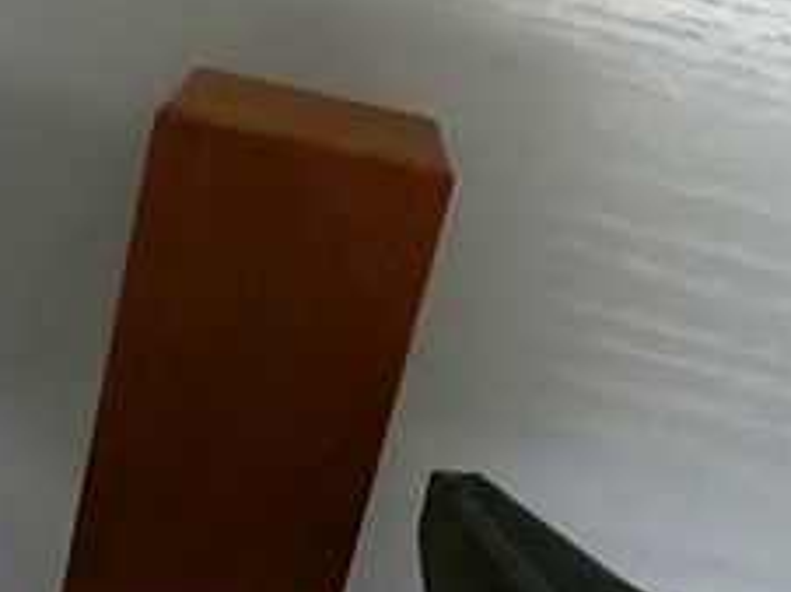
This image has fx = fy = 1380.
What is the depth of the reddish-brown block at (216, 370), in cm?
13.9
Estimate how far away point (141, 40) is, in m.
0.158
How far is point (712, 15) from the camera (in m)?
0.151
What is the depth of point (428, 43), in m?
0.155
